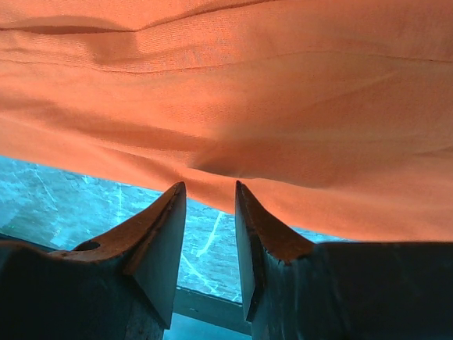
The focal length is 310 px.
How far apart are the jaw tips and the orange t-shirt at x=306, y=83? My estimate: 6.9 cm.
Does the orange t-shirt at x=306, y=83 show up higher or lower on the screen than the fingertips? In the photo, the orange t-shirt at x=306, y=83 appears higher than the fingertips.
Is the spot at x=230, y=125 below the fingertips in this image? No.
